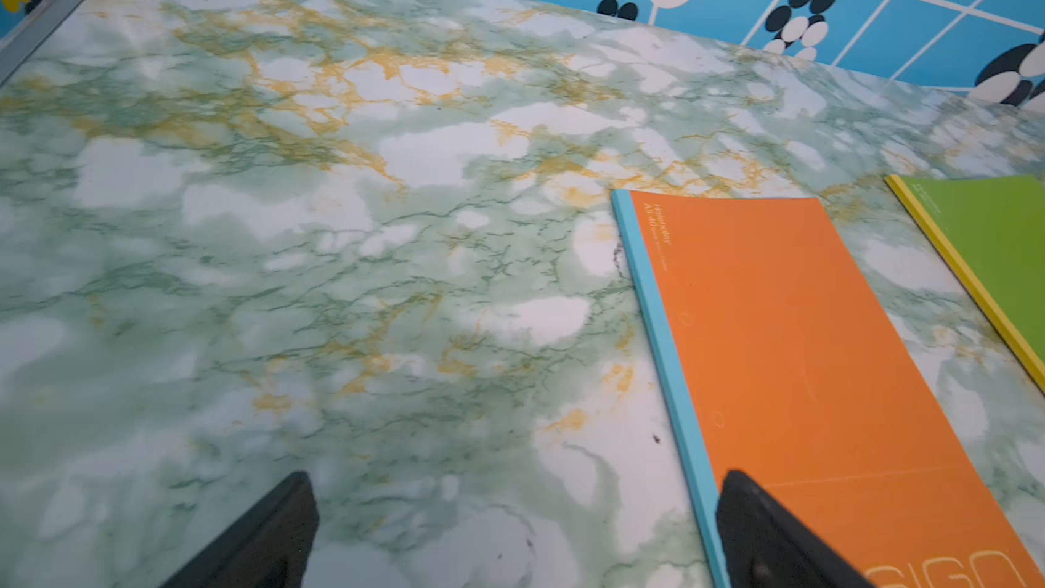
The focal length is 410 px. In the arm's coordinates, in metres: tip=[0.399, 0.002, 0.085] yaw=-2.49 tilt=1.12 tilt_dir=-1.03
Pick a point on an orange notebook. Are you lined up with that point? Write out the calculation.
Orange notebook: pixel (806, 405)
Going straight down, the gripper lands at: (461, 530)
Offset right in the picture ~ 0.170 m
Offset up in the picture ~ 0.054 m
Picture right, in the arm's axes = (cos(yaw), sin(yaw)) = (cos(-2.49), sin(-2.49)) = (-0.795, -0.606)
Picture up, in the arm's axes = (-sin(yaw), cos(yaw)) = (0.606, -0.795)
Move = offset right * picture right + offset up * picture up = 0.170 * (-0.795, -0.606) + 0.054 * (0.606, -0.795) = (-0.102, -0.146) m
Target = tip + move = (0.399, 0.002) + (-0.102, -0.146) = (0.297, -0.144) m
Distance to move = sqrt((-0.102)**2 + (-0.146)**2) = 0.178 m
Lined up (within 0.02 m)? 0.178 >= 0.02, so no
